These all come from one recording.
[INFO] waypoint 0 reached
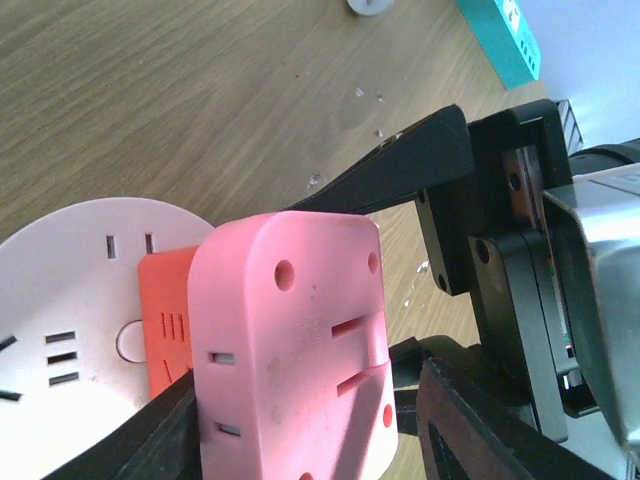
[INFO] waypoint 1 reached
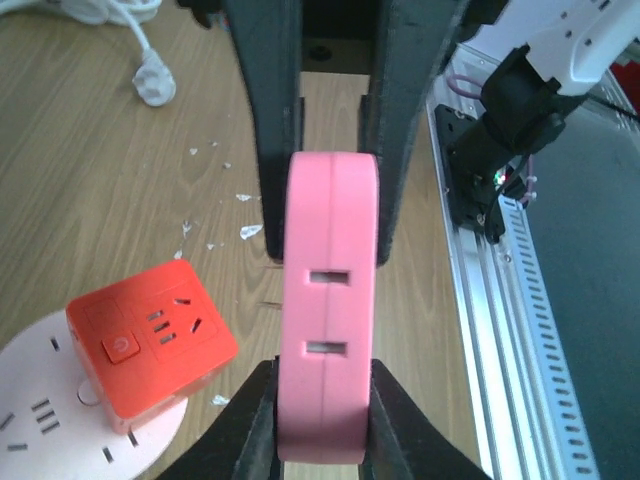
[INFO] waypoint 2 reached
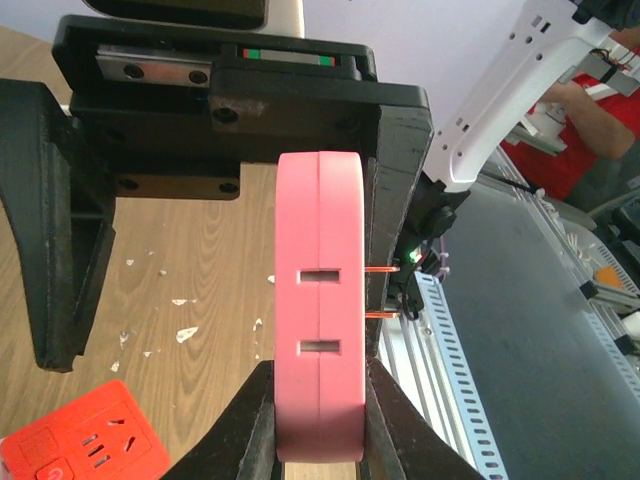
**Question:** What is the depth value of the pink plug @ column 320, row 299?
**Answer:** I'd say 6.9 centimetres.

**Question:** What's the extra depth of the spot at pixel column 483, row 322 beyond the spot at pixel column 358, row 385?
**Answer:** By about 48.5 centimetres.

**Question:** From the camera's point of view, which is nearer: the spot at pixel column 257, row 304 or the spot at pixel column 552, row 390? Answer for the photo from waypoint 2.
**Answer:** The spot at pixel column 257, row 304 is nearer the lens.

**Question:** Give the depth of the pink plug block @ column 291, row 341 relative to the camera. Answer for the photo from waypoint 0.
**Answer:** Looks like 7.6 centimetres.

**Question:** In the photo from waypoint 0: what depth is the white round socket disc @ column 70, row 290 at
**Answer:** Roughly 12.2 centimetres from the viewpoint.

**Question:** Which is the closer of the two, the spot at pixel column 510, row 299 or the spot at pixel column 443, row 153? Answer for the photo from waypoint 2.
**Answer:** The spot at pixel column 443, row 153, it seems.

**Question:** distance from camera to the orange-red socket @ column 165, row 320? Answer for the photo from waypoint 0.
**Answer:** Estimated at 12.3 centimetres.

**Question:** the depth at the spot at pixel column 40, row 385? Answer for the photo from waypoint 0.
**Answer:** The camera is 11.5 centimetres from the spot at pixel column 40, row 385.

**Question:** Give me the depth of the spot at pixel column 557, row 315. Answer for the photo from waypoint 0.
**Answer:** Approximately 11.7 centimetres.

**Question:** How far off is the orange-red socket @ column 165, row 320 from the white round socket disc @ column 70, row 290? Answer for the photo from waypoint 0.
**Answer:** Best guess: 3.1 centimetres.

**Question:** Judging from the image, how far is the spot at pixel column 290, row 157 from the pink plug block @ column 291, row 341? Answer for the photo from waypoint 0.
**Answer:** I get 16.3 centimetres.

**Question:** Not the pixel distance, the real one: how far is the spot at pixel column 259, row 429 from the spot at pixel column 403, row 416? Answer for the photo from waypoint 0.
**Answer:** 7.7 centimetres or so.

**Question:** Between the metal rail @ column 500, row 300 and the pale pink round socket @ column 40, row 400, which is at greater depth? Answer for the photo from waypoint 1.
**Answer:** The metal rail.

